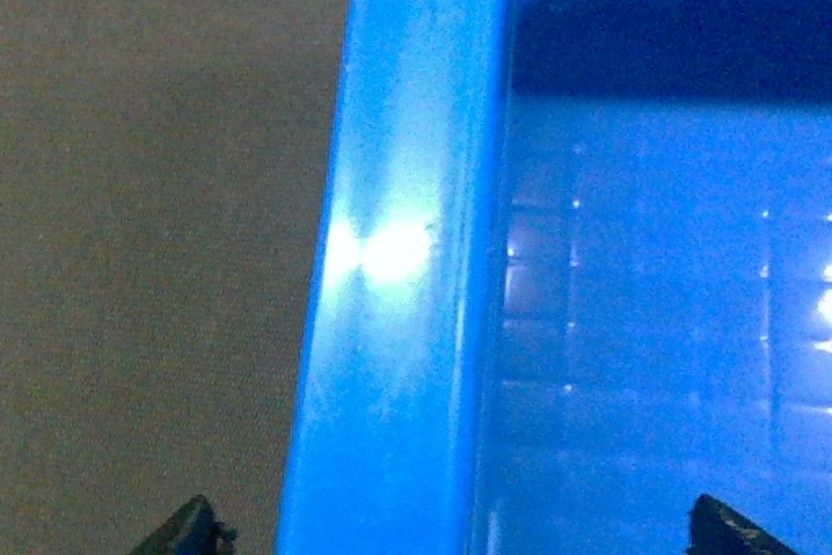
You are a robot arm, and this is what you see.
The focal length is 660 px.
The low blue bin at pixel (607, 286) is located 148 mm from the end effector's fingertips.
